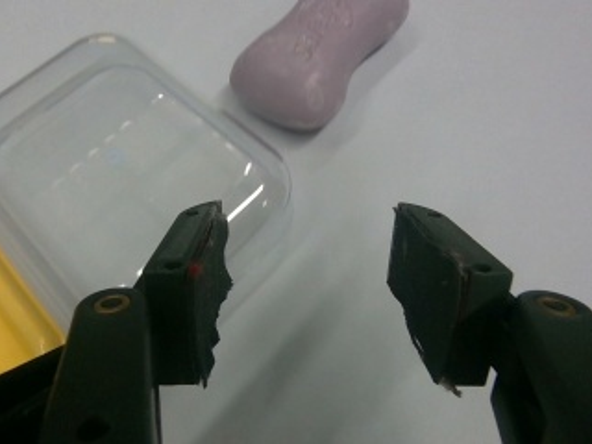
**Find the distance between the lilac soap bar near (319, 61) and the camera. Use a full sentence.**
The lilac soap bar near (319, 61) sits 16.0 centimetres from the camera.

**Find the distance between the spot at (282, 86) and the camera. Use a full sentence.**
The spot at (282, 86) sits 16.0 centimetres from the camera.

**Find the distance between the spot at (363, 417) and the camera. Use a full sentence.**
The spot at (363, 417) sits 13.8 centimetres from the camera.

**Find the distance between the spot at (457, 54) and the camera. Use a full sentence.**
The spot at (457, 54) sits 20.1 centimetres from the camera.

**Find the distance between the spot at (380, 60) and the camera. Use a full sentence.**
The spot at (380, 60) sits 20.0 centimetres from the camera.

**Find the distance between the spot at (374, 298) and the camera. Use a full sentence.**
The spot at (374, 298) sits 15.4 centimetres from the camera.

